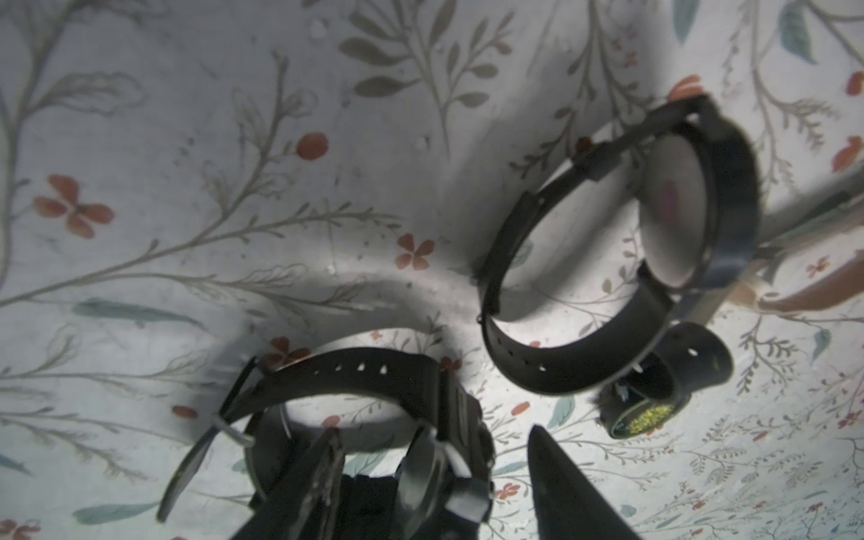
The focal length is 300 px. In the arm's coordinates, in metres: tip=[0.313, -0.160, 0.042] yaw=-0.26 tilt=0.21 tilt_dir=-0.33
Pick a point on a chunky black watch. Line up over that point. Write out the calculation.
Chunky black watch: pixel (448, 420)
Spot straight below the gripper: (431, 441)
Offset right in the image ≈ 0.004 m
Offset up in the image ≈ 0.015 m
Image right, in the arm's axes = (cos(yaw), sin(yaw)) = (cos(-0.26), sin(-0.26)) = (0.966, -0.257)
Image up, in the arm's axes = (-sin(yaw), cos(yaw)) = (0.257, 0.966)
Move = offset right × image right + offset up × image up = 0.004 × (0.966, -0.257) + 0.015 × (0.257, 0.966) = (0.008, 0.013) m
Target = tip + move = (0.313, -0.160) + (0.008, 0.013) = (0.321, -0.147) m
Distance to move = √(0.008² + 0.013²) = 0.015 m
Lined up before the move (within 0.02 m)? 0.015 < 0.02, so yes
